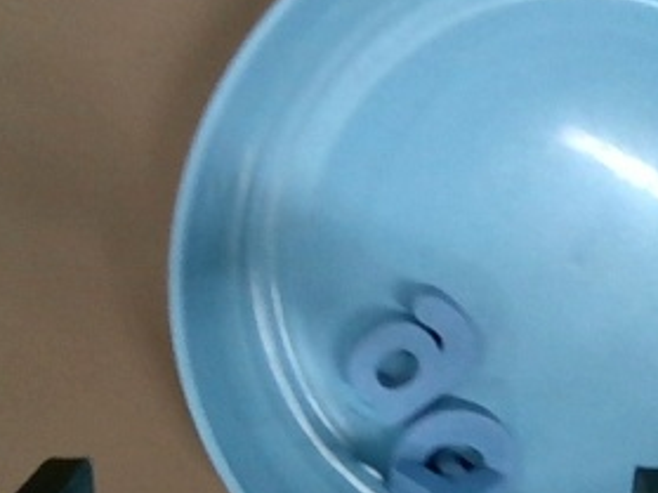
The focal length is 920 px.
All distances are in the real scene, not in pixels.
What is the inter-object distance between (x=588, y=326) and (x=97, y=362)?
12.7 cm

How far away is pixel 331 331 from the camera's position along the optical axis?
236 mm

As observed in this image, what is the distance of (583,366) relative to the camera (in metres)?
0.24

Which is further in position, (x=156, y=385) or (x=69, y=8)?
(x=156, y=385)

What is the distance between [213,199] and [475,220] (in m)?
0.07

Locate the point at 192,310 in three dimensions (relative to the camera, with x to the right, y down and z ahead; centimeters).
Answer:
(-3.0, 1.4, 21.2)

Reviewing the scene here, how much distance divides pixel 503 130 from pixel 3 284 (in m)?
0.13

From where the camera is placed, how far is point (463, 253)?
0.767 ft

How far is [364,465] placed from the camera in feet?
0.79

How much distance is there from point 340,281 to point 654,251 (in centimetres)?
8.3

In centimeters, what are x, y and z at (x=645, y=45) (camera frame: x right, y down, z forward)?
(8.0, -5.1, 22.2)

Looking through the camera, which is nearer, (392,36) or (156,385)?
(392,36)

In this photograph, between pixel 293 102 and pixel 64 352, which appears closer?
pixel 293 102

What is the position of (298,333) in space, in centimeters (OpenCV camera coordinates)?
(-0.7, 2.1, 23.4)

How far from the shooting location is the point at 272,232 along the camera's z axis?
0.745ft

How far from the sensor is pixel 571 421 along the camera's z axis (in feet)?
0.80

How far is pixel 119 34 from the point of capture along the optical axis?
22.3 centimetres

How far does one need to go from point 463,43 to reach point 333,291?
70mm

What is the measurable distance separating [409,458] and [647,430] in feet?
0.22

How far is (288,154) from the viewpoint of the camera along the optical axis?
8.74 inches

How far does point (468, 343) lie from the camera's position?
0.24 m
